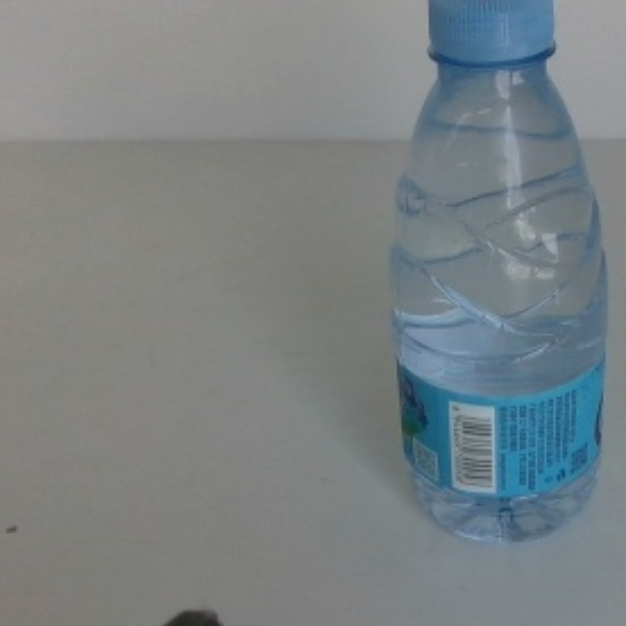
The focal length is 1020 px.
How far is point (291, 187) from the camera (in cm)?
57.3
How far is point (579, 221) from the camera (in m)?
0.279
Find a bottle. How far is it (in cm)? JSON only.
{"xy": [497, 261], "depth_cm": 27.0}
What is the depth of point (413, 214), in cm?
27.3
